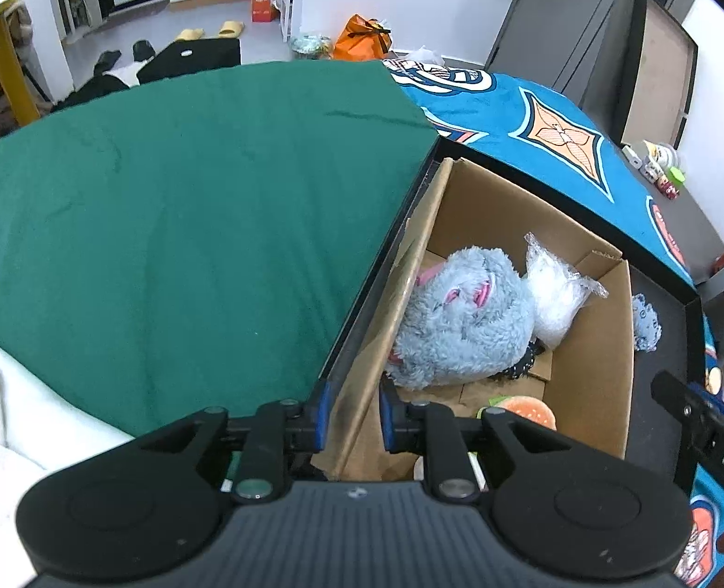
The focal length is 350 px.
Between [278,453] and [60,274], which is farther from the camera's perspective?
[60,274]

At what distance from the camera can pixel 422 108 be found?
392 mm

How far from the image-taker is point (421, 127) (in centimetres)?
37.5

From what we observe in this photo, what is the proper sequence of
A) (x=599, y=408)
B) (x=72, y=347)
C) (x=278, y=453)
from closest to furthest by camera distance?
(x=278, y=453) < (x=599, y=408) < (x=72, y=347)

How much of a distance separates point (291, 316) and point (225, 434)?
0.539ft

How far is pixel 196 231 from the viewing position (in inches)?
10.65

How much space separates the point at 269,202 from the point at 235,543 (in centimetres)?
28.6

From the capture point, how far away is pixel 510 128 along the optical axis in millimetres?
412

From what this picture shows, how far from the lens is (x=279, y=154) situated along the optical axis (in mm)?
324

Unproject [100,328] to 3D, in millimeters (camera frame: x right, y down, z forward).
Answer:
(-208, 26, 218)

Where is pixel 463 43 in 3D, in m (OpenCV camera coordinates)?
(0.456, -1.120, 1.203)

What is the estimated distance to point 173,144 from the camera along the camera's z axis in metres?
0.316

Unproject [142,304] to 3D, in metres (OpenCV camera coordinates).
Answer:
(-0.172, 0.007, 0.234)

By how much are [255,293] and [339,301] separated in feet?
0.208

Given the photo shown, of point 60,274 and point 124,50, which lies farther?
point 124,50

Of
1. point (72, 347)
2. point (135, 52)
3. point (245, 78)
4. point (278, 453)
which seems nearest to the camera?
point (278, 453)

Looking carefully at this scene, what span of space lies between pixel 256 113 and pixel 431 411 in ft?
1.250

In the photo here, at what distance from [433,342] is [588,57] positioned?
1.293 metres

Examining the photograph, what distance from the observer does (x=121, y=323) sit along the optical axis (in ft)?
0.732

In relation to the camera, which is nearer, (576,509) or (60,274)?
(576,509)

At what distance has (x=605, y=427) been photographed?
15.3 centimetres

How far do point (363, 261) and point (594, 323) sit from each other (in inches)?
7.27

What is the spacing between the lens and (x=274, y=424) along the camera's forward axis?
8.6cm
